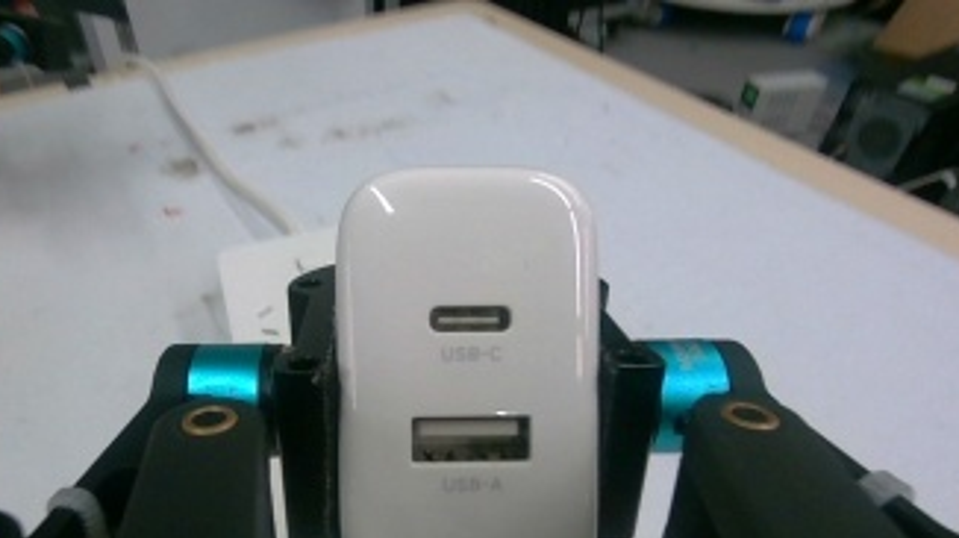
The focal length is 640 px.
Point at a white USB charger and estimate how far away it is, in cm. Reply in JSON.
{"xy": [469, 389], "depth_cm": 8.8}
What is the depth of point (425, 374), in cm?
8.8
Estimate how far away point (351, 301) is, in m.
0.09
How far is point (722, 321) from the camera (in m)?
0.31
